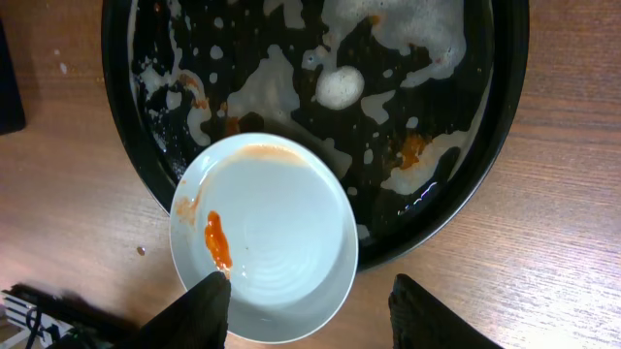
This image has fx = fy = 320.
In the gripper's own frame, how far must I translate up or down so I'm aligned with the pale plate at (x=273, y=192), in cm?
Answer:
Down 6.4 centimetres.
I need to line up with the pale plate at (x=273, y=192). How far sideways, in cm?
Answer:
Left 3.3 centimetres.
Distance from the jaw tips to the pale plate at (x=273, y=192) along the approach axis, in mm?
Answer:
182 millimetres.
